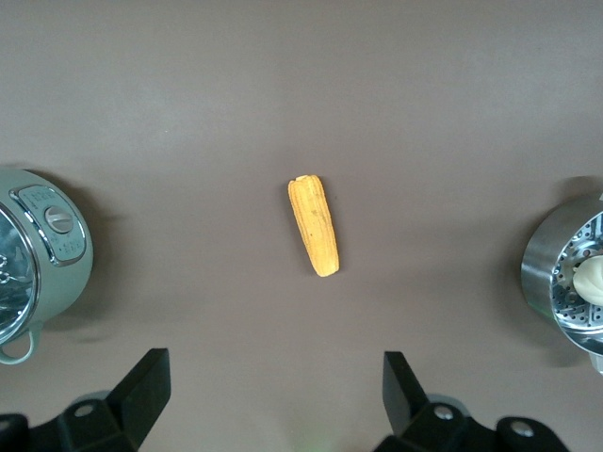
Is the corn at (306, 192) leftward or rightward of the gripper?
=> right
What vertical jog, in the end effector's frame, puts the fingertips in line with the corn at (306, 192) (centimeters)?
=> up: 6.7 centimetres
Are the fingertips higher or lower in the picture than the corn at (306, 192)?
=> lower
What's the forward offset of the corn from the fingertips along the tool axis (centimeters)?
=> approximately 37.0 centimetres
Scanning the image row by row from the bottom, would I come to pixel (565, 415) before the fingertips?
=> yes
